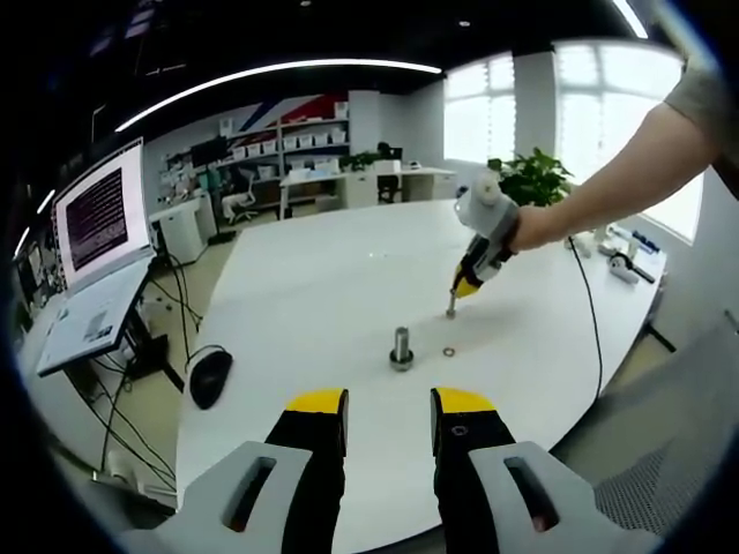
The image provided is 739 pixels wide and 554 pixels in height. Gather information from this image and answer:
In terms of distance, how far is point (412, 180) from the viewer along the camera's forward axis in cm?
370.8

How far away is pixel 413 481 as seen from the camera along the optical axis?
0.196 meters

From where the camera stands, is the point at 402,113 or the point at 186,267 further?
the point at 402,113

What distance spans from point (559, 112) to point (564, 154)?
50.0 centimetres

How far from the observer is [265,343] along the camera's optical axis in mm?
387

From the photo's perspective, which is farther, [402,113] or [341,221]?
[402,113]

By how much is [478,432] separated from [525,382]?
30.8 centimetres

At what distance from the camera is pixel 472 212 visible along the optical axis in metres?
0.296

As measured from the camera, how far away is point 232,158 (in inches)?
157.86

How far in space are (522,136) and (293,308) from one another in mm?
3178

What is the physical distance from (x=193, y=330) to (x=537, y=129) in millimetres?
4038

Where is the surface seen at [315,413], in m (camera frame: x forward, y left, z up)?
(0.083, 0.027, -0.052)

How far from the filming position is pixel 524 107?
2.053m

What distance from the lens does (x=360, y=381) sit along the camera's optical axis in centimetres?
32.5

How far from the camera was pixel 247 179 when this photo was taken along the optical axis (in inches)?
170.04

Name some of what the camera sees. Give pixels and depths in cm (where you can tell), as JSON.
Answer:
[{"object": "white table", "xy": [323, 289], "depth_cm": 53.9}, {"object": "open laptop", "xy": [98, 271]}, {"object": "stud", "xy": [401, 347], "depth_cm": 32.6}, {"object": "washer", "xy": [446, 352], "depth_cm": 36.7}, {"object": "black computer mouse", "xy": [211, 376], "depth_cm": 28.2}]

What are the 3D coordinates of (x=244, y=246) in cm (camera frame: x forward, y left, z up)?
(80.9, 53.6, 13.2)
